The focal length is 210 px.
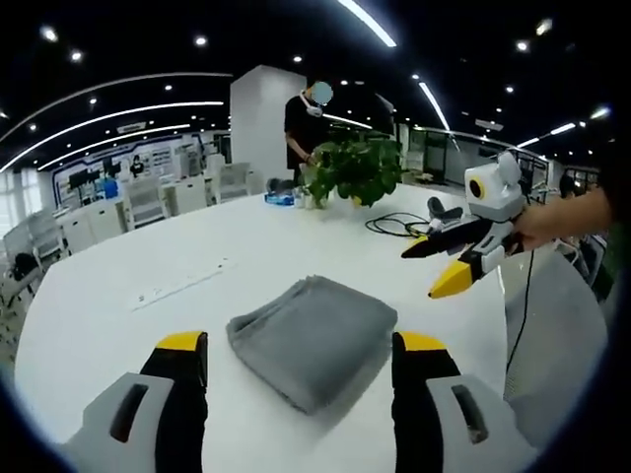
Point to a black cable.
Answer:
(394,225)

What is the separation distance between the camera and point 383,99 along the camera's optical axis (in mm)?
1614

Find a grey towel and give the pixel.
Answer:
(312, 336)

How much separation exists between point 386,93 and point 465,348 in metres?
5.321

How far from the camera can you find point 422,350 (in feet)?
0.257

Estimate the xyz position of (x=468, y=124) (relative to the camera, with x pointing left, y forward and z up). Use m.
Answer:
(-4.788, 4.161, 3.443)

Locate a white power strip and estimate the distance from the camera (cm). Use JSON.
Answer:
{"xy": [183, 286], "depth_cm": 37.4}

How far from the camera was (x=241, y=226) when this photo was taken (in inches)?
27.58

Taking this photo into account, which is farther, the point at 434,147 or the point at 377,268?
the point at 434,147

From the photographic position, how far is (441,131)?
15.790ft

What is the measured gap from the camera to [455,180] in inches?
197.61

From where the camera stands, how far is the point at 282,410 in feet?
0.558

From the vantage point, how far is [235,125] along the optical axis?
3443 millimetres

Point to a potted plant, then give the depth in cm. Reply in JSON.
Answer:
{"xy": [355, 168], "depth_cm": 67.1}

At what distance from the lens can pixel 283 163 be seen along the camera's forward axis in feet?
9.702

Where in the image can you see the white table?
(118,325)

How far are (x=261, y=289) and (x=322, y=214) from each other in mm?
498

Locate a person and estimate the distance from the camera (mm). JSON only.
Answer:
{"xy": [308, 118], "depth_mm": 1482}

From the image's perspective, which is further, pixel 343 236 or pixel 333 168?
pixel 333 168

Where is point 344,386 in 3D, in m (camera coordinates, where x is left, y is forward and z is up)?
(-0.041, 0.196, -0.171)

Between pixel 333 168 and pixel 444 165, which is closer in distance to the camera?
pixel 333 168

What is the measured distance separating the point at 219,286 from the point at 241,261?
10.4 cm

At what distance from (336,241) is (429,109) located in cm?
607.8
